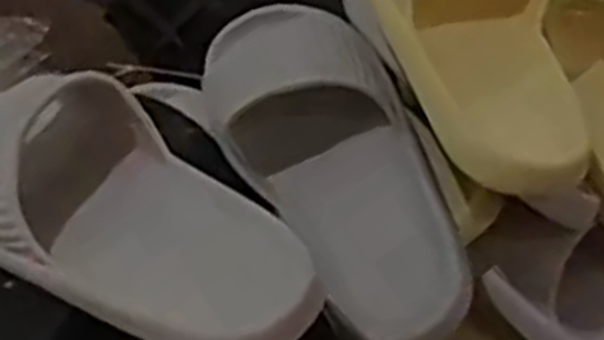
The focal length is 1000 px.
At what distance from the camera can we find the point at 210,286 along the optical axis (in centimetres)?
46.9

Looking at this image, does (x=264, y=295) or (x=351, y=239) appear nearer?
(x=264, y=295)

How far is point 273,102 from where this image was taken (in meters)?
0.62

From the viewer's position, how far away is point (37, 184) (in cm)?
58.2

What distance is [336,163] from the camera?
1.903 feet

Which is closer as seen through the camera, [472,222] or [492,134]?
[492,134]

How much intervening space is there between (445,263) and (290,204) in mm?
101

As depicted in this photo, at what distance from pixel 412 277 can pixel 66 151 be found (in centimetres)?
21.4

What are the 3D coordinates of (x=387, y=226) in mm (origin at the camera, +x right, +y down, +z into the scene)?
(47, 31, 550)

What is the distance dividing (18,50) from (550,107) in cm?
52.2

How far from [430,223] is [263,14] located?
220mm

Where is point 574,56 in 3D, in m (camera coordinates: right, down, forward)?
(0.181, -0.075, 0.656)

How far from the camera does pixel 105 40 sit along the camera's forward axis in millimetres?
873

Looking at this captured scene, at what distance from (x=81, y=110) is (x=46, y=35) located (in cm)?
32.7

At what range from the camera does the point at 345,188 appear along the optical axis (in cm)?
56.6

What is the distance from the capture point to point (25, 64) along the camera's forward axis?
88.1 centimetres

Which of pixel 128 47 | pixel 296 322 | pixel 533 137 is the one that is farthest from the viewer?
pixel 128 47

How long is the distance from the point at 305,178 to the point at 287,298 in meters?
0.15

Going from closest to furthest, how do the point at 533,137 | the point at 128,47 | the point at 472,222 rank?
the point at 533,137, the point at 472,222, the point at 128,47

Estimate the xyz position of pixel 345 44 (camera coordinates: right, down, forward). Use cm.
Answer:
(2.8, -8.1, 64.5)

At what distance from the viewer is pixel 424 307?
0.53 meters

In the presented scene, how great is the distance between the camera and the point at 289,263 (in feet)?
1.53

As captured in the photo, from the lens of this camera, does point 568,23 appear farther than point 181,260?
Yes
